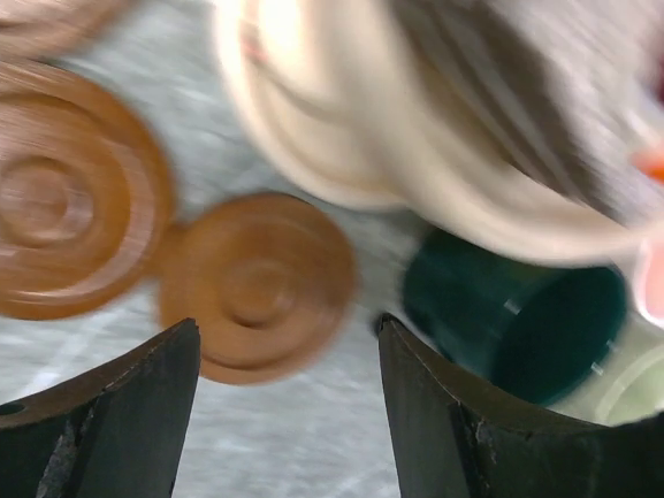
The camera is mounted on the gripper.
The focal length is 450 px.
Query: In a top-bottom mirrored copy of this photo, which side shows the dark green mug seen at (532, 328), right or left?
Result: Right.
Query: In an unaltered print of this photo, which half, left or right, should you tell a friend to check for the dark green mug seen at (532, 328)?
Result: Right.
